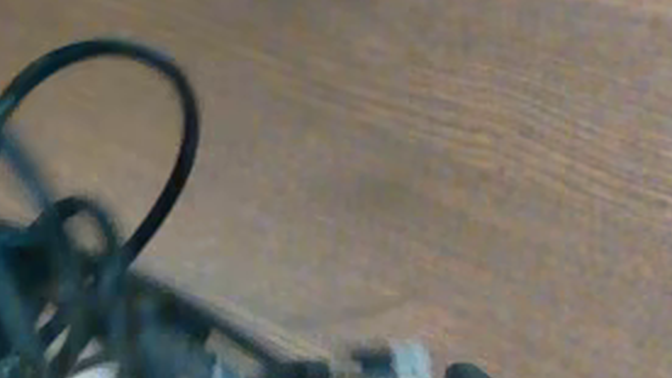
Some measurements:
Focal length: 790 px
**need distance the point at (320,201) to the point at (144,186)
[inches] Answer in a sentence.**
A straight line from the point at (320,201) to the point at (144,186) would be 5.1 inches long.

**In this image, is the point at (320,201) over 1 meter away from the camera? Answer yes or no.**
no

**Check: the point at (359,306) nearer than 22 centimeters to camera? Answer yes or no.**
no

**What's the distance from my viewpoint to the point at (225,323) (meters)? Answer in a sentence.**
The point at (225,323) lies at roughly 0.469 meters from the camera.

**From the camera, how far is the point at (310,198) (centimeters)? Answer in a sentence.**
Measured from the camera, the point at (310,198) is 47.7 centimeters away.

